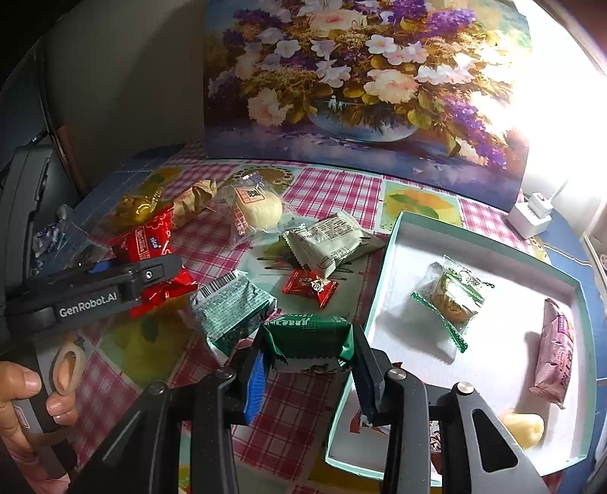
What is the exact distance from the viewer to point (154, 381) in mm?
155

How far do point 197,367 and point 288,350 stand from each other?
0.114 meters

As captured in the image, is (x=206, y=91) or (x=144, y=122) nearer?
(x=206, y=91)

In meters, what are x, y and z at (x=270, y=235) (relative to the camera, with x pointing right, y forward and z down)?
(-0.041, 0.257, -0.036)

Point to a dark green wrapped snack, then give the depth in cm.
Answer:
(309, 336), 10.1 cm

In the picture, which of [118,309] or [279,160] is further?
[279,160]

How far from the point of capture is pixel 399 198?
0.290 m

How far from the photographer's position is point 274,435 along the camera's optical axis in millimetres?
132

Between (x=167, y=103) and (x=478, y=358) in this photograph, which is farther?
(x=167, y=103)

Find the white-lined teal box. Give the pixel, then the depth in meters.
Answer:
(420, 351), 0.160 meters

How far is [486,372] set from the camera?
0.138 meters

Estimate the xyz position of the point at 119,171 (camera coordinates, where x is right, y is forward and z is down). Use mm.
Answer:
(-583, 504, -297)

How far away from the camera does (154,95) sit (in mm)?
454

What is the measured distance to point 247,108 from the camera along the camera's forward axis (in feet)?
1.104

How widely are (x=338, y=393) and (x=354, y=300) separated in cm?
8.1

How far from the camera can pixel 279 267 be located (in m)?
0.227

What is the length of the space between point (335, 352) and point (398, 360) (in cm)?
8.8

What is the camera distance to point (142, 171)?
45.2 centimetres

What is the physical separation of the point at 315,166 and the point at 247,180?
5.60 inches
